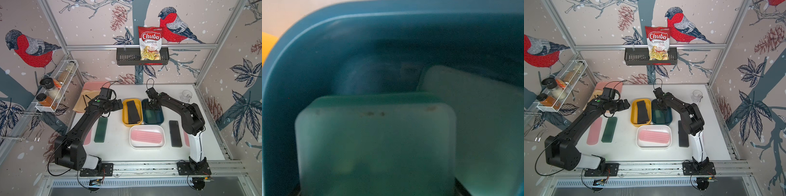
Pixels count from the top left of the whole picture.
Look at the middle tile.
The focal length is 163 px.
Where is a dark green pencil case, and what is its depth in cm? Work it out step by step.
Position in the image: (376, 155)
Edges: (298, 162), (455, 162)
Size in the image = 455 - 298 = 157 px
Actual size: about 6.6 cm
Distance from the camera = focal length * actual size / size in the image = 163 * 6.6 / 157 = 6.9 cm
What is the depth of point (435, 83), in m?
0.098
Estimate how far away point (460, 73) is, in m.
0.093
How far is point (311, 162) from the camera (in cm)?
6.8
